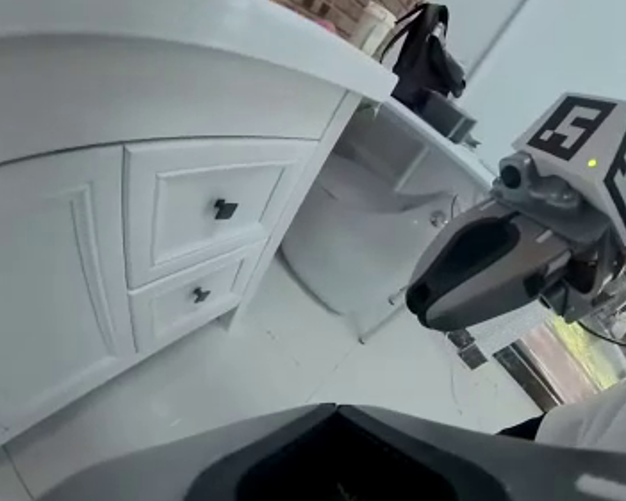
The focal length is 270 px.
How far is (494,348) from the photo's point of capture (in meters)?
1.217

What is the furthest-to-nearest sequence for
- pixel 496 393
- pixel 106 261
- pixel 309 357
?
1. pixel 496 393
2. pixel 309 357
3. pixel 106 261

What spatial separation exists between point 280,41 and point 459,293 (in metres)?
0.259

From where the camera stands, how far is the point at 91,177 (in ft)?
0.702

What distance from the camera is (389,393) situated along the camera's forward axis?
965mm

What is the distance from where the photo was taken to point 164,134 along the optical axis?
0.246 meters

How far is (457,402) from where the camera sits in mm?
1080

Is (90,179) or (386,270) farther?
(386,270)

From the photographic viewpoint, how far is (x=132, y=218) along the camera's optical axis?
0.284m

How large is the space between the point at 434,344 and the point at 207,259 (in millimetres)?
1284

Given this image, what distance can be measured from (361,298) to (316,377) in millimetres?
340

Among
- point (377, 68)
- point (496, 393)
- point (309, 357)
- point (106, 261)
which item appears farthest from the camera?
point (496, 393)

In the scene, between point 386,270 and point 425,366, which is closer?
point 386,270

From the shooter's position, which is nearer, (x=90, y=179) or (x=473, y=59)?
(x=90, y=179)

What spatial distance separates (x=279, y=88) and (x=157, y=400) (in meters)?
0.762

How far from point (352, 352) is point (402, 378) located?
26.6 centimetres

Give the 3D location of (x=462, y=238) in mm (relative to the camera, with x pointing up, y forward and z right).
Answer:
(10, 180, 109)

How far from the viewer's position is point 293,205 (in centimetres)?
56.4

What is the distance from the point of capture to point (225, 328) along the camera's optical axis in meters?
0.853

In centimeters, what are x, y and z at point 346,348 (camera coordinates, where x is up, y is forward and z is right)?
(-39.6, 103.4, 13.5)

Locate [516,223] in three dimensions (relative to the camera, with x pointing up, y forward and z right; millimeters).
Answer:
(20, 150, 133)

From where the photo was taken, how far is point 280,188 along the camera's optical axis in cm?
47.8

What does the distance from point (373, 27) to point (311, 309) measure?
100.0 cm
